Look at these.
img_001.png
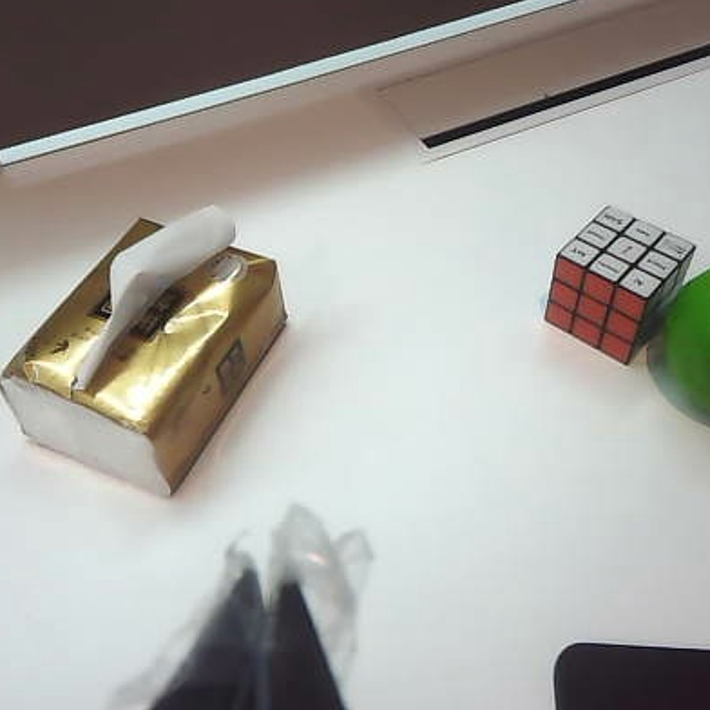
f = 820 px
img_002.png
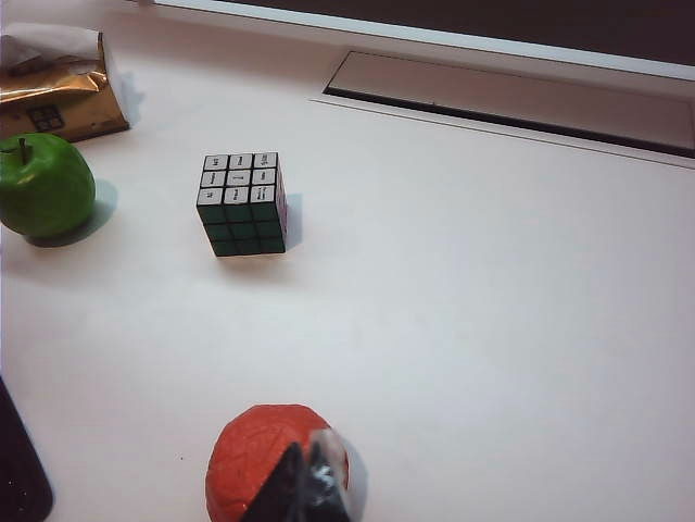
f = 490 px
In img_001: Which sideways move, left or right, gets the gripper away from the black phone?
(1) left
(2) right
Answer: 1
